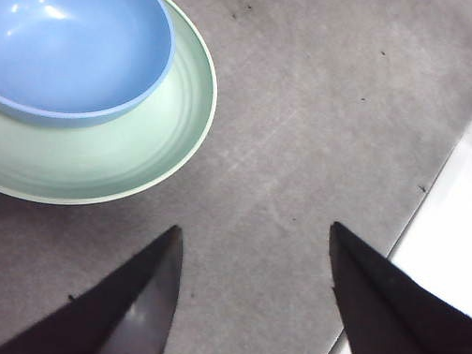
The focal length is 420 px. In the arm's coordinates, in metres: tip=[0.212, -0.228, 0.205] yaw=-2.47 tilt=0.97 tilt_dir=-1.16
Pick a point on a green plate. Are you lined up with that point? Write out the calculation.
Green plate: pixel (110, 161)
Spot straight below the gripper: (154, 327)
Error right in the picture ≈ -0.046 m
Error up in the picture ≈ 0.097 m
Picture right, in the arm's axes = (cos(yaw), sin(yaw)) = (cos(-2.47), sin(-2.47)) = (-0.783, -0.622)
Picture up, in the arm's axes = (-sin(yaw), cos(yaw)) = (0.622, -0.783)
Move = error right × picture right + error up × picture up = -0.046 × (-0.783, -0.622) + 0.097 × (0.622, -0.783) = (0.096, -0.047) m
Target = tip + move = (0.212, -0.228) + (0.096, -0.047) = (0.308, -0.275) m
Length of the move = √(0.096² + (-0.047)²) = 0.107 m
Lined up (within 0.02 m)? 0.107 ≥ 0.02, so no
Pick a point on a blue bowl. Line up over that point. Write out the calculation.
Blue bowl: pixel (62, 35)
Spot straight below the gripper: (154, 327)
Error right in the picture ≈ -0.095 m
Error up in the picture ≈ 0.181 m
Picture right, in the arm's axes = (cos(yaw), sin(yaw)) = (cos(-2.47), sin(-2.47)) = (-0.783, -0.622)
Picture up, in the arm's axes = (-sin(yaw), cos(yaw)) = (0.622, -0.783)
Move = error right × picture right + error up × picture up = -0.095 × (-0.783, -0.622) + 0.181 × (0.622, -0.783) = (0.187, -0.083) m
Target = tip + move = (0.212, -0.228) + (0.187, -0.083) = (0.399, -0.311) m
Length of the move = √(0.187² + (-0.083)²) = 0.205 m
Already lined up (within 0.02 m)? 0.205 ≥ 0.02, so no
